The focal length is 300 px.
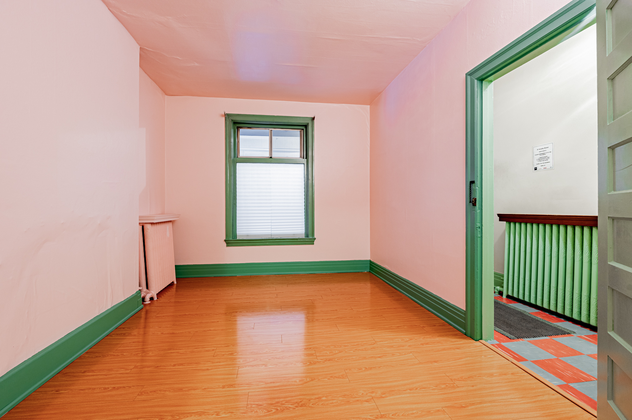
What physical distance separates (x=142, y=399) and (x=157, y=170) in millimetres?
2870

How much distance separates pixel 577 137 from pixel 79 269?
402 cm

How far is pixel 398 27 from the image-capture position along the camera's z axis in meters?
2.47

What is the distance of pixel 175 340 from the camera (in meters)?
2.13

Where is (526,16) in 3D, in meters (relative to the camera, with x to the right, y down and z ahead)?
(1.20, -1.10, 1.69)

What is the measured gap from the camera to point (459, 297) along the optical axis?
7.51ft

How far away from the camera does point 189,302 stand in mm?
2988

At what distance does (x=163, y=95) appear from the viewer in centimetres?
391

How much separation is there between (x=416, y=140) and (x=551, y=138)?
1251 mm

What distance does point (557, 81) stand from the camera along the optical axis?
9.10ft

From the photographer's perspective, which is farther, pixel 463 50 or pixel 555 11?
pixel 463 50

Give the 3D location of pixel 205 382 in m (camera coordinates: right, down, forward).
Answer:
(-0.59, 0.93, 1.60)

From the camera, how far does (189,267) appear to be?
4.06m

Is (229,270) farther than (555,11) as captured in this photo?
Yes

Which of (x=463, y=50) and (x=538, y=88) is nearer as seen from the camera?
(x=463, y=50)

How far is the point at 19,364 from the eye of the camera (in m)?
1.45

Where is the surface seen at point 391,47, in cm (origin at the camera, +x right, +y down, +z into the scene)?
(71, -153, 279)

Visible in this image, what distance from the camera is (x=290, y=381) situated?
63.2 inches

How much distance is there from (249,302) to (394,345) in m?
1.54

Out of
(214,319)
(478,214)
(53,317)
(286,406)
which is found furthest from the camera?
(214,319)

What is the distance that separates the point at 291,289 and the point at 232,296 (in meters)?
0.67

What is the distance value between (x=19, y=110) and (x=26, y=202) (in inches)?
17.8

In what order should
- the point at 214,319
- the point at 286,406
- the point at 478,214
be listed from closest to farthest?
the point at 286,406 → the point at 478,214 → the point at 214,319
